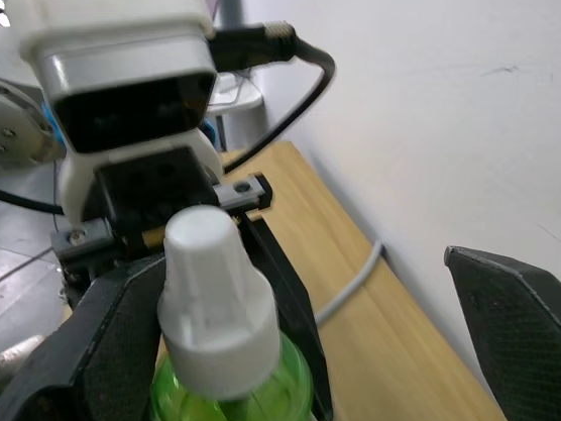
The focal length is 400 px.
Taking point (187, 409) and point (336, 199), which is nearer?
point (187, 409)

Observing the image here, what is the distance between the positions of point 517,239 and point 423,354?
12.5cm

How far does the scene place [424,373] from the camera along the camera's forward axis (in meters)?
0.30

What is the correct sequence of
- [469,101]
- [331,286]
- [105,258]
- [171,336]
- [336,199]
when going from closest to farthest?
[171,336] < [105,258] < [469,101] < [331,286] < [336,199]

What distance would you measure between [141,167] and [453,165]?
0.23 meters

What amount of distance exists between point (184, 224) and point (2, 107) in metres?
0.17

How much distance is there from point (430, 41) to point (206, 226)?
268mm

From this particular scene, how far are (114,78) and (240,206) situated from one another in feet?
0.21

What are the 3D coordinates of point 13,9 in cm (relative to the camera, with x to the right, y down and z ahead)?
(-6.0, -4.5, 8.8)

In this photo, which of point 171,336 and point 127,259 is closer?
point 171,336

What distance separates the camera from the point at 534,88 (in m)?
0.21

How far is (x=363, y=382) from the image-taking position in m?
0.29

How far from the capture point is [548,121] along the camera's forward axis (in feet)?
0.67

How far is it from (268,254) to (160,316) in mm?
66

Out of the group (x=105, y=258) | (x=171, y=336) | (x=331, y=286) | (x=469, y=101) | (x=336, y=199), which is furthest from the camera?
(x=336, y=199)

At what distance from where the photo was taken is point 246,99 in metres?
0.84

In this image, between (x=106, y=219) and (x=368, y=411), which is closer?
(x=106, y=219)

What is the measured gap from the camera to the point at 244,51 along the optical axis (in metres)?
0.12

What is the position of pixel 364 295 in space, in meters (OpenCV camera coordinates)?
(0.077, 0.078, 0.361)

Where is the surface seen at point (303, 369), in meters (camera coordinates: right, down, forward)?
(0.006, 0.044, 0.107)

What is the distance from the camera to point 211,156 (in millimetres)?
152

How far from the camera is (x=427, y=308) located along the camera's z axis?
35.3 centimetres

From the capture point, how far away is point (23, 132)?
19.8cm
